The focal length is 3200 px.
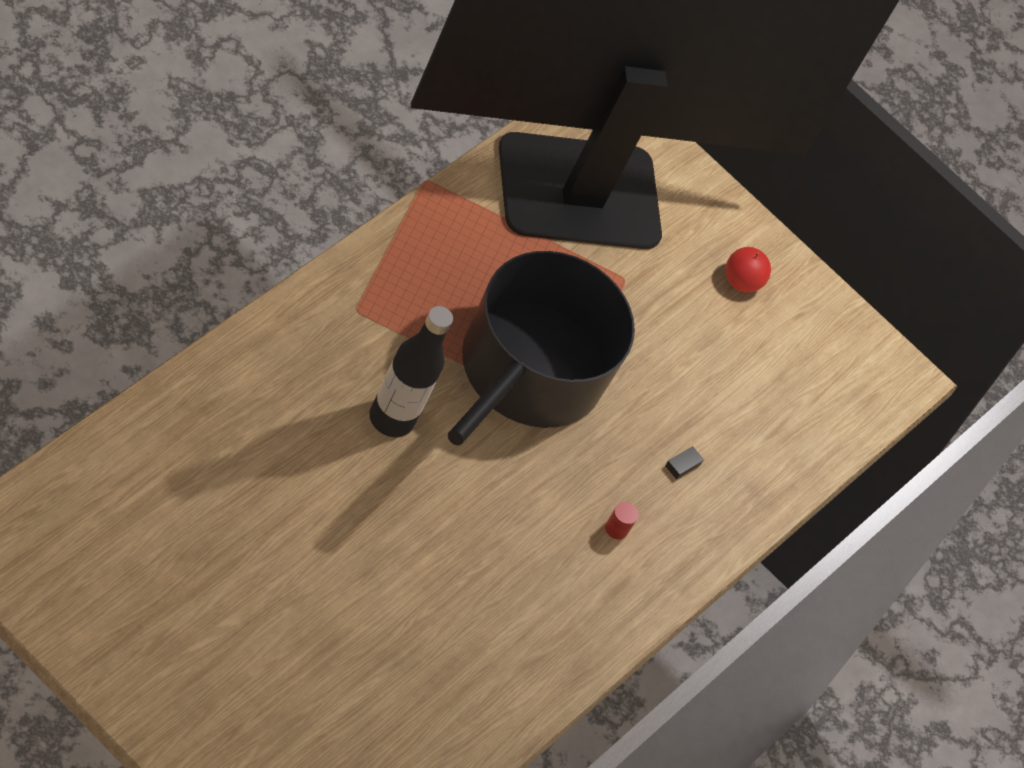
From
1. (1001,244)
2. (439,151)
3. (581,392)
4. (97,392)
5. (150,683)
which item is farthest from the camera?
(439,151)

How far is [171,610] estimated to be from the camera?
3.799 meters

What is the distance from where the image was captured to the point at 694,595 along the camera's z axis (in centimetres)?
402.8

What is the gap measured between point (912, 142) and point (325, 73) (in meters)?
1.331

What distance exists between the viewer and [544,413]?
13.353 ft

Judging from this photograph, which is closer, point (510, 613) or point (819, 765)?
point (510, 613)

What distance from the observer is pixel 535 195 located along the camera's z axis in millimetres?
4293

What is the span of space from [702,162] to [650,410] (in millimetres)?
437

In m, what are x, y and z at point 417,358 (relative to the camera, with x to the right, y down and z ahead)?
(-0.115, -0.031, 3.901)

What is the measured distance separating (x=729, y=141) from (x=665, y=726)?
38.92 inches

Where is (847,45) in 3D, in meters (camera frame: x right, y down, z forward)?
(0.430, -0.434, 4.100)

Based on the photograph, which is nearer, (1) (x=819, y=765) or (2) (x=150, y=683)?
(2) (x=150, y=683)

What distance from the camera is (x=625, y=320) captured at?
13.477ft

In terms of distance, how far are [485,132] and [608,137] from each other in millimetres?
1258

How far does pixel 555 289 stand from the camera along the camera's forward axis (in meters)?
4.173

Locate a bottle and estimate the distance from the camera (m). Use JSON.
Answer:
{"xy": [411, 377], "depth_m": 3.918}

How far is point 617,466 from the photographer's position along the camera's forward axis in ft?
13.459

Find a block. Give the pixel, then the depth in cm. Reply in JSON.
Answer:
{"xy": [684, 462], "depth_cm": 412.0}

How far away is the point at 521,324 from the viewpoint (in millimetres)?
4175
